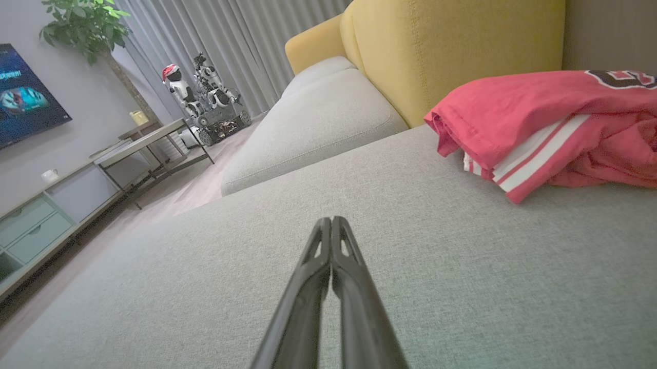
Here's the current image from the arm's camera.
Which one is more in the foreground, pixel (x=440, y=301) or pixel (x=191, y=185)?
pixel (x=440, y=301)

What's the depth to pixel (x=215, y=46)?
3.31 meters

Estimate the distance from the camera to pixel (x=213, y=179).
1.98 meters

